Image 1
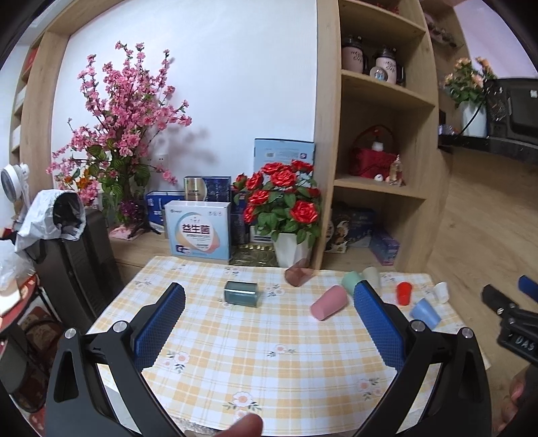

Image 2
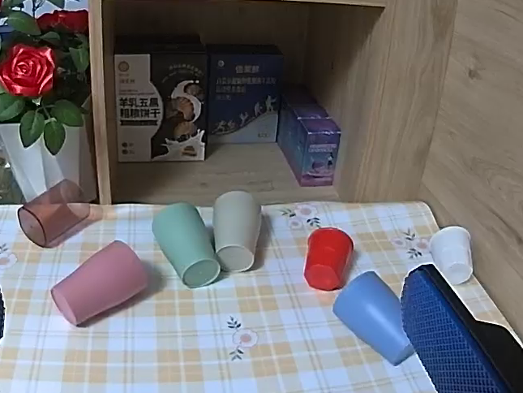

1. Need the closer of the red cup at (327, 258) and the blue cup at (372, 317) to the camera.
The blue cup
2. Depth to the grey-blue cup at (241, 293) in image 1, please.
559 millimetres
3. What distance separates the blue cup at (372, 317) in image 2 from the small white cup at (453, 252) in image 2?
199 millimetres
